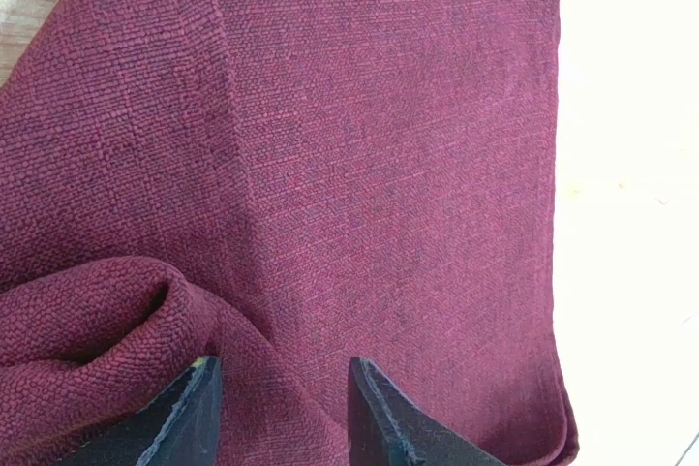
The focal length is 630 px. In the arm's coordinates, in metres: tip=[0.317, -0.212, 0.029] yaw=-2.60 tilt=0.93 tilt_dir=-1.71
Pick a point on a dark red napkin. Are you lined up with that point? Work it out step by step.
Dark red napkin: at (248, 188)
Spot straight below the gripper: (238, 357)
Error right in the image ~ 0.005 m
Error up in the image ~ 0.043 m
Image right, in the arm's axes = (cos(yaw), sin(yaw)) = (cos(-2.60), sin(-2.60)) = (-0.857, -0.516)
Image up, in the arm's axes = (-sin(yaw), cos(yaw)) = (0.516, -0.857)
Move = error right * image right + error up * image up = 0.005 * (-0.857, -0.516) + 0.043 * (0.516, -0.857) = (0.018, -0.039) m
New position = tip + move = (0.317, -0.212) + (0.018, -0.039) = (0.335, -0.251) m
Length of the move = sqrt(0.018**2 + (-0.039)**2) = 0.043 m
Lined up (within 0.02 m)? 0.043 >= 0.02, so no
